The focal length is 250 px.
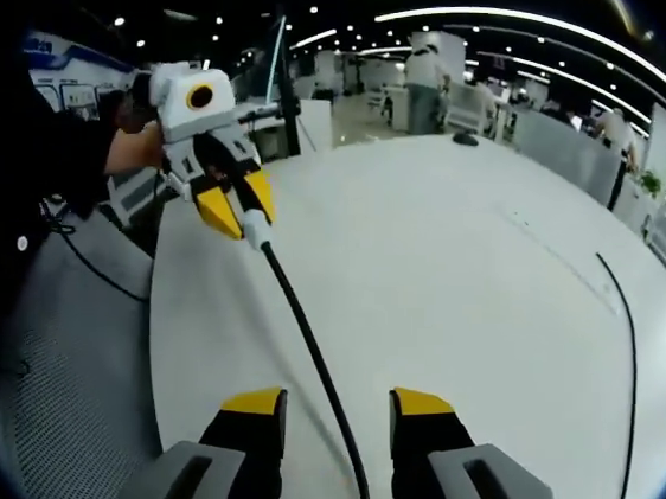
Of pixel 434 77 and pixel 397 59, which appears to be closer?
pixel 434 77

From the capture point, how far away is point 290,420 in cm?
16.3

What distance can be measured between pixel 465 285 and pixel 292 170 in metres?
0.461

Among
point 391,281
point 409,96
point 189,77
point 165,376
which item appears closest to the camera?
point 189,77

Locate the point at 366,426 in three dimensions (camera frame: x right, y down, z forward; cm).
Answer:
(2.7, 13.5, 15.7)

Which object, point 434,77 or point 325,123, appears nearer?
point 325,123

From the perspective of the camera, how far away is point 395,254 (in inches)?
12.30

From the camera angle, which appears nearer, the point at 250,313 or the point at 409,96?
the point at 250,313

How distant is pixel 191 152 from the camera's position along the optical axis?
19.9 cm

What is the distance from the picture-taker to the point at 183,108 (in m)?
0.171

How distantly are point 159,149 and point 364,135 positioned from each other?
359.5cm

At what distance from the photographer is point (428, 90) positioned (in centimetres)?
272.6

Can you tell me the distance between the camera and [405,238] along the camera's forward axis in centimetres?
33.6

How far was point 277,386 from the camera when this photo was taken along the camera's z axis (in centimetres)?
18.7

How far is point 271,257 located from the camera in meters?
0.173

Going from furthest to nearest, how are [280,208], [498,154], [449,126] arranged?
[449,126]
[498,154]
[280,208]

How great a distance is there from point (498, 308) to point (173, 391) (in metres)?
0.350

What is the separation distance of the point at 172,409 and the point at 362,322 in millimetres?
207

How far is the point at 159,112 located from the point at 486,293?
402 millimetres

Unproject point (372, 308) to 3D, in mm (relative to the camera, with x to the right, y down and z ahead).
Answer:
(41, 60, 249)

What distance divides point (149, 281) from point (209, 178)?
0.802ft

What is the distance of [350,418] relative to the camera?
0.533 ft

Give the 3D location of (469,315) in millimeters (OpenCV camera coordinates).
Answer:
(144, 67, 228)
